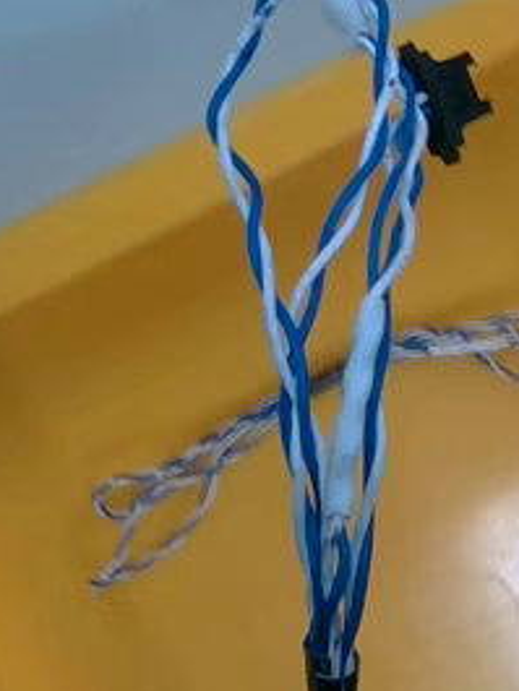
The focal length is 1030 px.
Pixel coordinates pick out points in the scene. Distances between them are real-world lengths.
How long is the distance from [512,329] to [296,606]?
10.5cm

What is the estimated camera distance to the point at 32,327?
0.964 feet

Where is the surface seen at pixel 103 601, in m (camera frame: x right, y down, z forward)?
(-0.045, 0.074, 0.310)

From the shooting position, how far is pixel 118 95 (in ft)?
0.94

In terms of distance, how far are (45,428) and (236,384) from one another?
0.180 ft

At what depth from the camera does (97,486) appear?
30.3cm

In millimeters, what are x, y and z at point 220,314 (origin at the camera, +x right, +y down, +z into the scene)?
(-11, -9, 298)

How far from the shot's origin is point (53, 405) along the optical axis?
0.30 meters

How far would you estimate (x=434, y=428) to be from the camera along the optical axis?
311mm

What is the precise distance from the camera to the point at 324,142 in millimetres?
228

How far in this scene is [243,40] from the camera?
0.929 ft

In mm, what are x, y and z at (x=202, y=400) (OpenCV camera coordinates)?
(-16, 15, 302)

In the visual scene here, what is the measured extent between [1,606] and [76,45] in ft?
0.53

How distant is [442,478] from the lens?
0.31m

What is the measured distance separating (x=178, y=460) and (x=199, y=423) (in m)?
0.01

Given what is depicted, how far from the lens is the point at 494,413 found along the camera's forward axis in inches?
12.30
